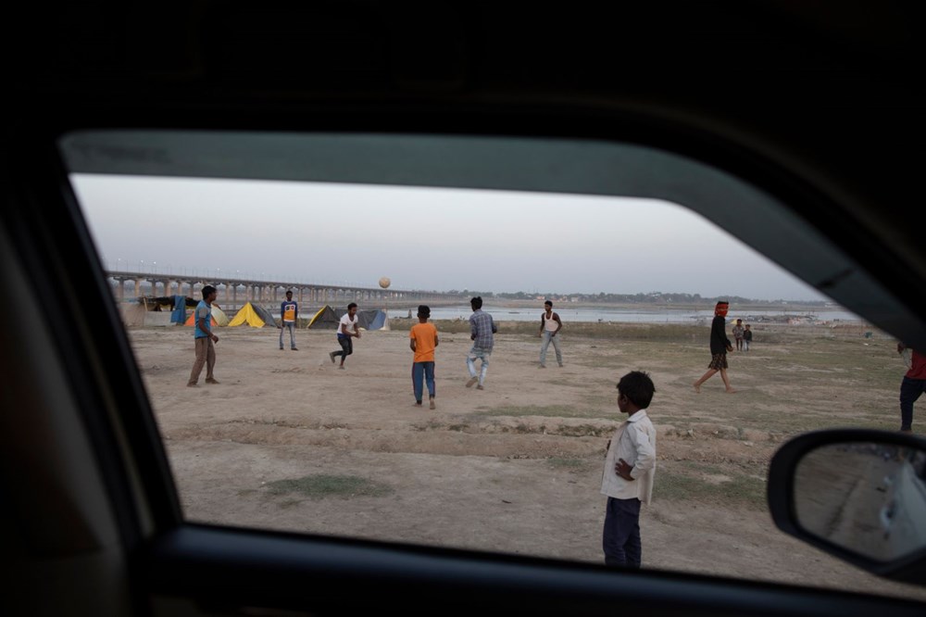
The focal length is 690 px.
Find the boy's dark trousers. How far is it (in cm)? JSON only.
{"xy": [622, 533], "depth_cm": 388.6}
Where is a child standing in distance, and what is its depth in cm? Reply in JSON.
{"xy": [629, 471], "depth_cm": 387.4}
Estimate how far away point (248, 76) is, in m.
1.879
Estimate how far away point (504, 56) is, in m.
1.809
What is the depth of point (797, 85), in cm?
173.7
